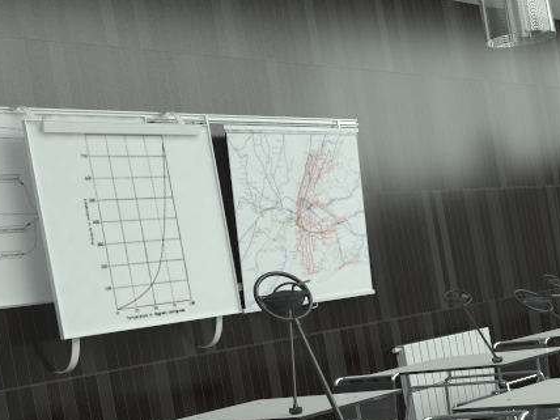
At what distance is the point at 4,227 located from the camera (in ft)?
19.2

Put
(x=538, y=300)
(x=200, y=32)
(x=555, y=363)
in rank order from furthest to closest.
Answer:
(x=555, y=363) → (x=200, y=32) → (x=538, y=300)

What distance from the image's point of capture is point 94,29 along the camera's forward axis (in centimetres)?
657

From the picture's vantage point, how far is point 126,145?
20.5ft

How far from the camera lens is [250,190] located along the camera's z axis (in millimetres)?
6974

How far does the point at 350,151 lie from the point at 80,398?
2.58 meters

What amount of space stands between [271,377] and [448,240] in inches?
84.9

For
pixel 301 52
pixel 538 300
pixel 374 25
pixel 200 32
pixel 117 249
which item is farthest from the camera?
pixel 374 25

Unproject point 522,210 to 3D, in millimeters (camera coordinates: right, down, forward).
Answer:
(1976, -6, 9348)

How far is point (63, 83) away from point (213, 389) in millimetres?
1869

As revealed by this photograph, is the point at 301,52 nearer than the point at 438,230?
Yes

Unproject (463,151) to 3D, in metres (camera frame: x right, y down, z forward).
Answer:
(1.41, -0.46, 8.89)

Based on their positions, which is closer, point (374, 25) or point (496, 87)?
point (374, 25)

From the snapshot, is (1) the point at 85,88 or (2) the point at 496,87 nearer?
(1) the point at 85,88

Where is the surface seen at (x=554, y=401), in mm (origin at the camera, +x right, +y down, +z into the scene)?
(923, 644, 3822)

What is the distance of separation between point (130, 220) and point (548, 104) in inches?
197

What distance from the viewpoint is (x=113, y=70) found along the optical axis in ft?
21.7

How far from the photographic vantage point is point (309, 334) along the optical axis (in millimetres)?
7296

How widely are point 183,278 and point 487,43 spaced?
80.2 inches

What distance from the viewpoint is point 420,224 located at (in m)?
8.33

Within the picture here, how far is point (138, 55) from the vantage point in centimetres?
675

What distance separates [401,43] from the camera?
8571 millimetres

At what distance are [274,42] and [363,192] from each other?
3.85ft
